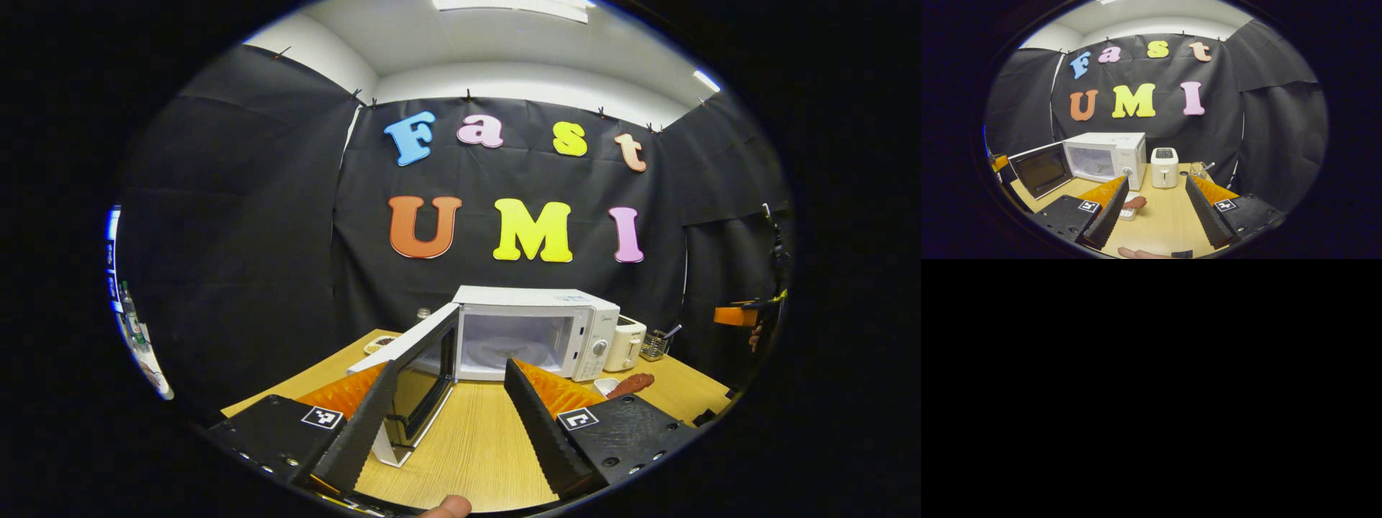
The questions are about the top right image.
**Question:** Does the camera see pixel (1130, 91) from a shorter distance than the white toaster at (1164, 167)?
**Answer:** No.

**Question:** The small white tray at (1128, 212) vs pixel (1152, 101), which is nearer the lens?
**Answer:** The small white tray at (1128, 212).

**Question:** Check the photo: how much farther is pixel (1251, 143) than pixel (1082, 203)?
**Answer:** 549 mm.

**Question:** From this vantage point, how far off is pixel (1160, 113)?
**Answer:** 859 mm.

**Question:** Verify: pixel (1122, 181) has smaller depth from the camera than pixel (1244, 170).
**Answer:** Yes.

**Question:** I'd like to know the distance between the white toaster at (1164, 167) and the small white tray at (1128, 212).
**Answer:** 261 mm.

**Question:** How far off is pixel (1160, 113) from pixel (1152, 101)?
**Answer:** 128 mm.

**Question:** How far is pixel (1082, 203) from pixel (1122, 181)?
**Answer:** 68 mm.

